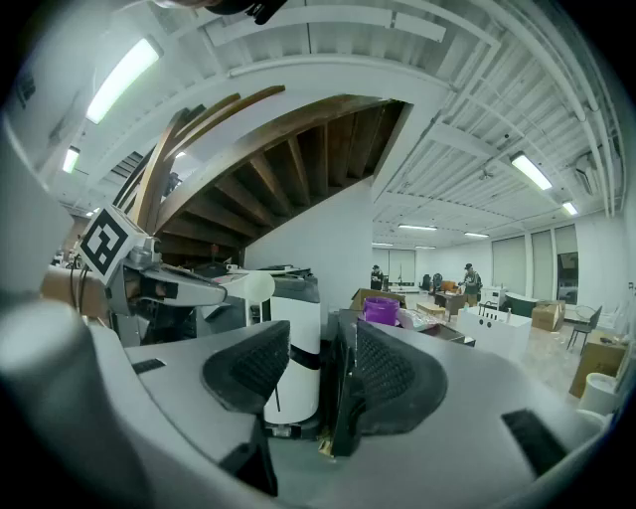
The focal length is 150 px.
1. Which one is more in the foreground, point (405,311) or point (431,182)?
point (405,311)
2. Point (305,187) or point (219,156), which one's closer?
point (219,156)
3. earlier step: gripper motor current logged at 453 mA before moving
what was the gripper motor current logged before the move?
the gripper motor current was logged at 453 mA.
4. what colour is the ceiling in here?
white
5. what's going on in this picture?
it's a wide fisheye view from a gripper with two dark textured fingers, looking into a cluttered white workshop-like room with a staircase overhead and a couple of people in the background.
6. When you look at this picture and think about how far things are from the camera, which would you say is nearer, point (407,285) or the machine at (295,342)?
the machine at (295,342)
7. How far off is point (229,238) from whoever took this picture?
1.71 m
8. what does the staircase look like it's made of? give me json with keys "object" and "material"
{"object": "staircase", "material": "wood"}
